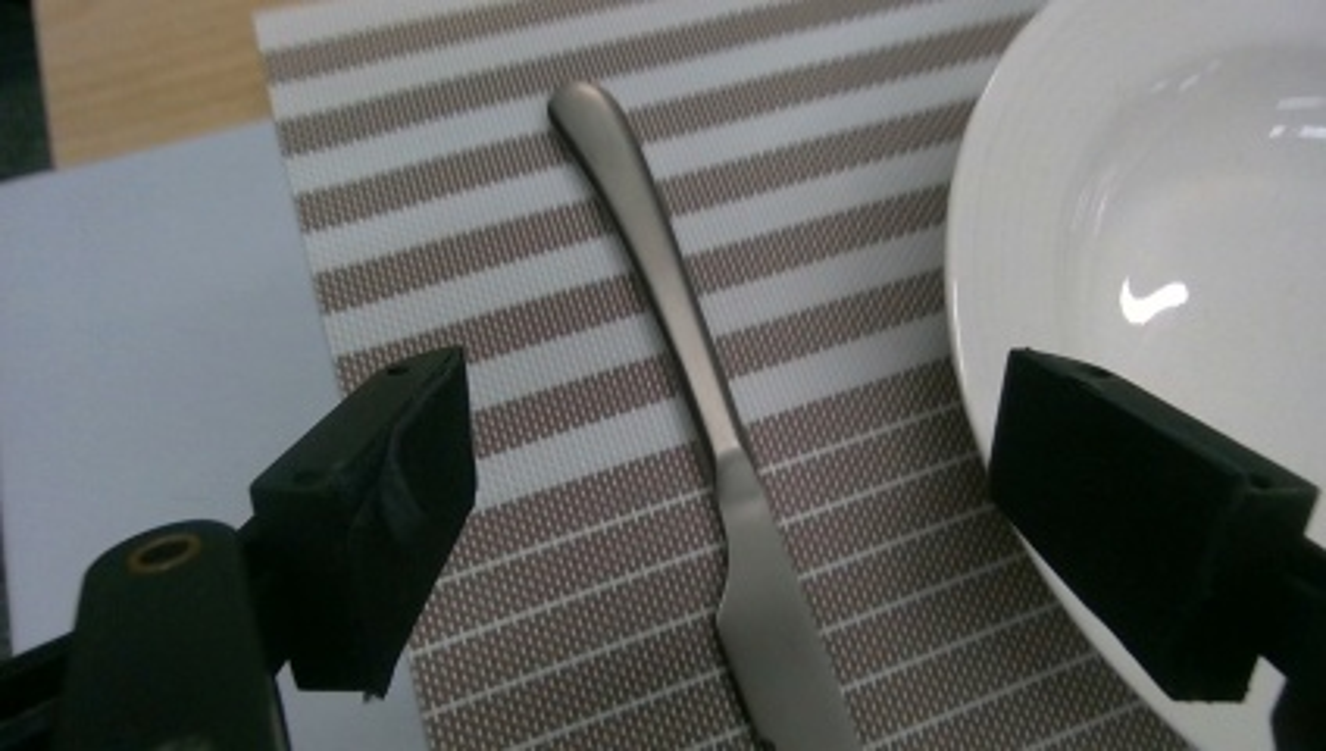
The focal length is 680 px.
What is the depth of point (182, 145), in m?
0.176
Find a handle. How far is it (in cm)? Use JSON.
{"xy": [586, 117], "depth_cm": 17.8}
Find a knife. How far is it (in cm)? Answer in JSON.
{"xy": [777, 652], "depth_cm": 15.0}
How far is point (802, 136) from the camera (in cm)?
18.6
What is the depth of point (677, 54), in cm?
19.0
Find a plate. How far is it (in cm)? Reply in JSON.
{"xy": [1133, 261], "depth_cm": 17.2}
